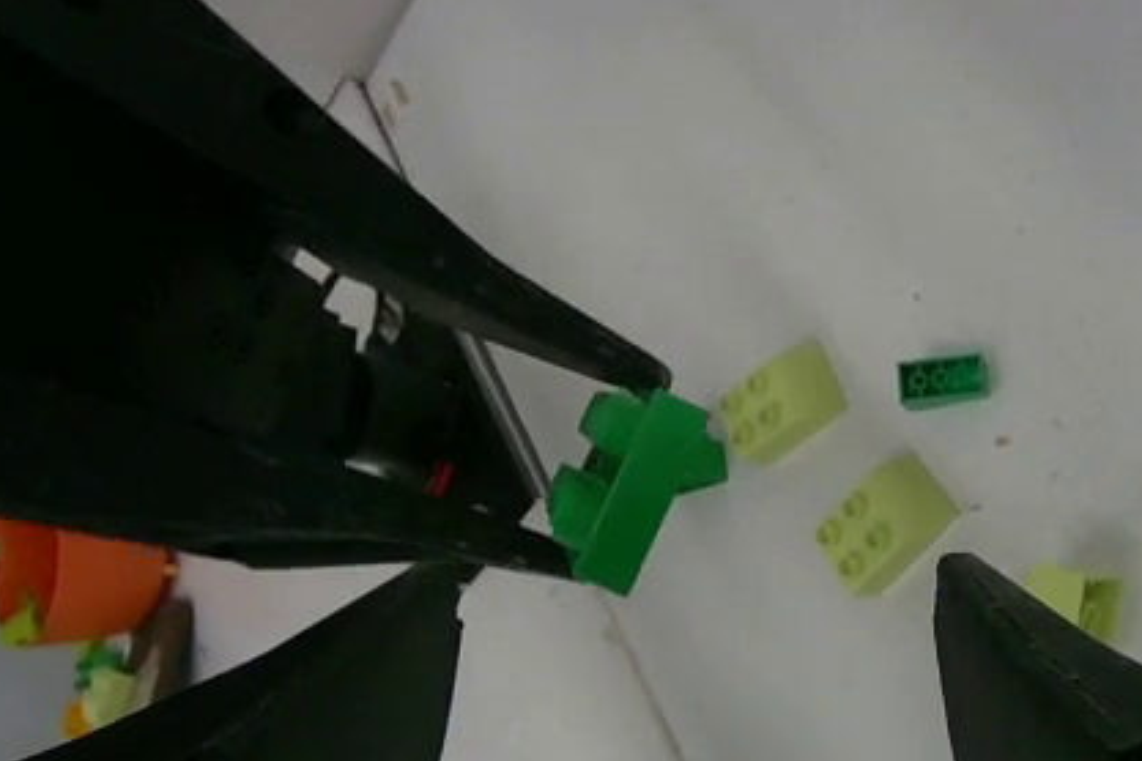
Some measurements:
Prompt: Width of the small pale yellow-green brick at (787,398) please. Use a full sentence.
Response: The small pale yellow-green brick at (787,398) measures 3.4 cm across.

Prompt: Next: overall length of the small pale yellow-green brick at (787,398). Use a full sentence.
Response: Judging from the image, the small pale yellow-green brick at (787,398) is about 5.3 cm long.

Prompt: Camera distance of the small pale yellow-green brick at (787,398)? Use a full sentence.
Response: Looking through the camera, the small pale yellow-green brick at (787,398) is about 44.5 cm away.

